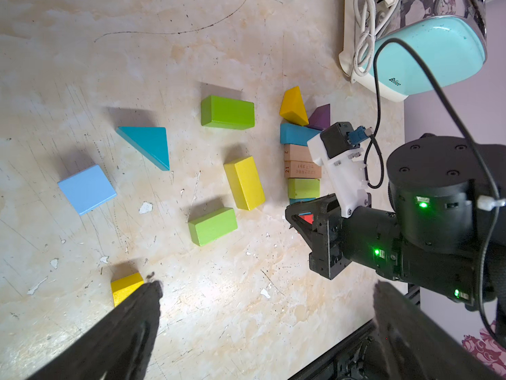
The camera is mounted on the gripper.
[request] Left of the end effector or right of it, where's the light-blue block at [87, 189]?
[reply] Left.
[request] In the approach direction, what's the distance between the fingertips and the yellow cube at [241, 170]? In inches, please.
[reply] Around 7.3 inches forward.
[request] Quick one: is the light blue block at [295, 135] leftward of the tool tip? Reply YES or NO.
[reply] NO
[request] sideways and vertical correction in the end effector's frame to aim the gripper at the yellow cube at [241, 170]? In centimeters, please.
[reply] The sideways and vertical offset from the gripper's axis to the yellow cube at [241, 170] is 2.6 centimeters to the left and 4.1 centimeters down.
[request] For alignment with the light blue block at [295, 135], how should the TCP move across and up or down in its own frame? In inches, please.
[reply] You'd move 2.1 inches to the right and 1.3 inches down.
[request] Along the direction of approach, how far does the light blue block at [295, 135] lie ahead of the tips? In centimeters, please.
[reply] Something like 28.0 centimeters.
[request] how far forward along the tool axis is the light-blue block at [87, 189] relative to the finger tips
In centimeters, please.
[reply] 9.7 centimeters along the approach axis.
